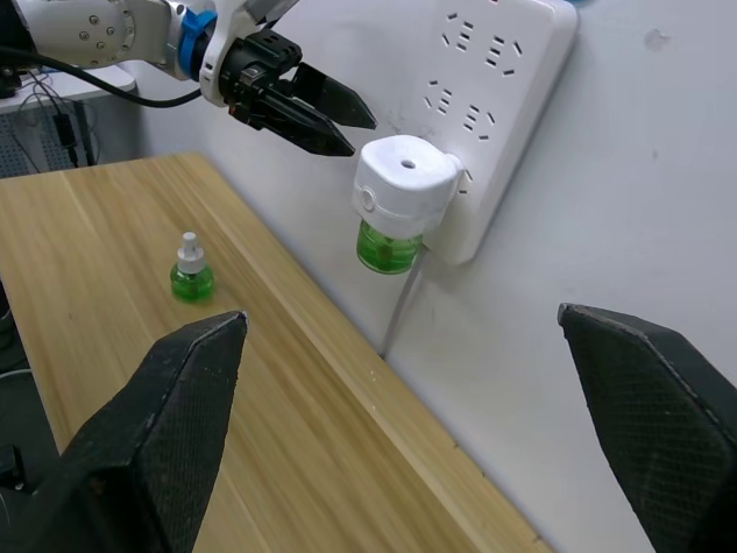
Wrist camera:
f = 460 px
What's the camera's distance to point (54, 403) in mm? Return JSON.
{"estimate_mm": 393}
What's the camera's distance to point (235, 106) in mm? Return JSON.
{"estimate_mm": 326}
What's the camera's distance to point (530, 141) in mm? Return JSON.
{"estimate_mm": 299}
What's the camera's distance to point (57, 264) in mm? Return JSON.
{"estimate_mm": 504}
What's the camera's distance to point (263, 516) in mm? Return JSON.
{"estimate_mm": 362}
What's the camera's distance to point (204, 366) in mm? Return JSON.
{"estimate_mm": 77}
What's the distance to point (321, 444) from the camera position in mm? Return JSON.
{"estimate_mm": 418}
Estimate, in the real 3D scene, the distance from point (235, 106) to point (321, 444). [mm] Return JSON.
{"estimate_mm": 297}
